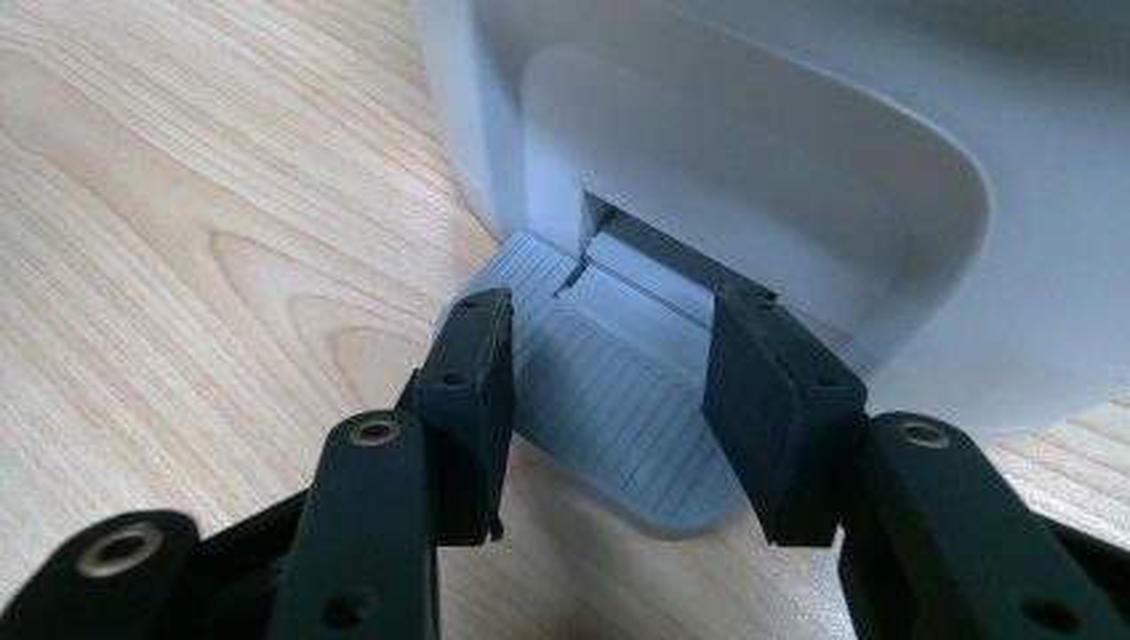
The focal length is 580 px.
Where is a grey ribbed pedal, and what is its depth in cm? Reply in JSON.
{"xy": [608, 417], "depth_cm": 11.2}
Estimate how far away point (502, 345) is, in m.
0.086
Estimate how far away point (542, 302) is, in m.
0.123
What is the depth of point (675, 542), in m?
0.109
